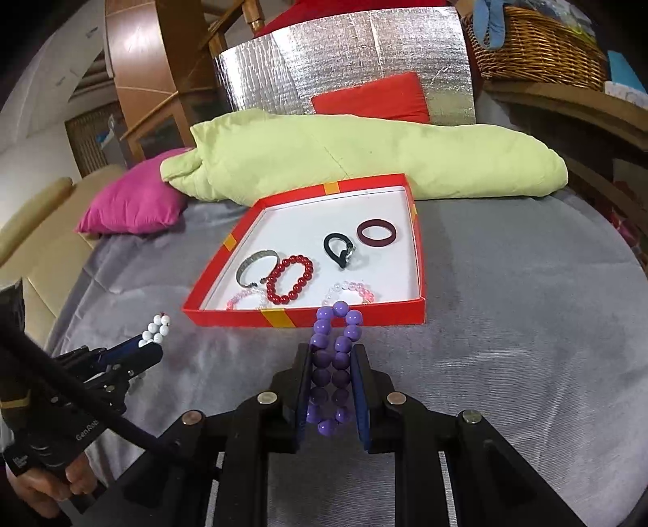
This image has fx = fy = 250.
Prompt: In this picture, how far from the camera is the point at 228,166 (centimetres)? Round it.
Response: 41 centimetres

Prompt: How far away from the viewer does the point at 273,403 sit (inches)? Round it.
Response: 3 inches

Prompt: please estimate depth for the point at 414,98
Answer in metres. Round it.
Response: 0.64 metres

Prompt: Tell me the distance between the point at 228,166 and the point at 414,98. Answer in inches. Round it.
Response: 27 inches

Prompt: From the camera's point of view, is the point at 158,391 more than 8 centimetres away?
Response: yes

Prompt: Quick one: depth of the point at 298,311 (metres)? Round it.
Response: 0.21 metres

